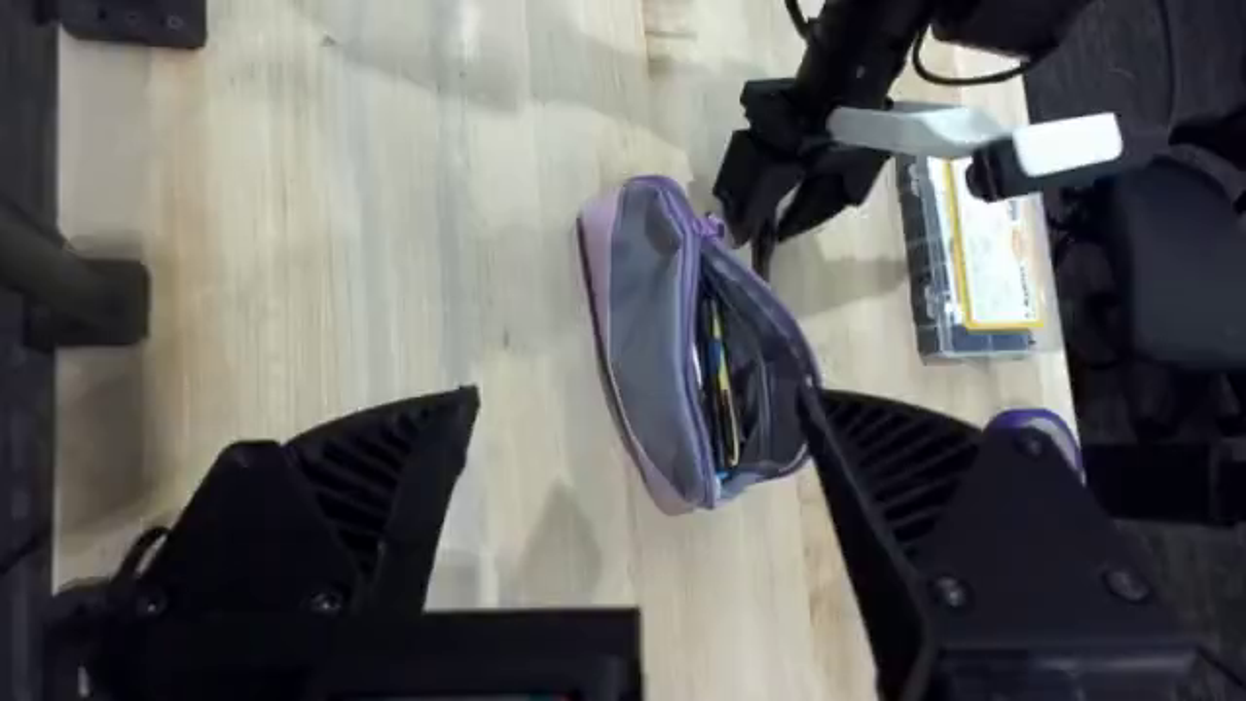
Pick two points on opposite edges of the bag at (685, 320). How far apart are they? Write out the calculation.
Real span ≈ 21.4 cm
Edge pixels: (626, 184), (755, 482)
Span in the image = √((755 - 626)² + (482 - 184)²) = 325 px
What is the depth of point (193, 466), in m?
0.391
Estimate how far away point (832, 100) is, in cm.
41.9
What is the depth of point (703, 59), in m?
0.557
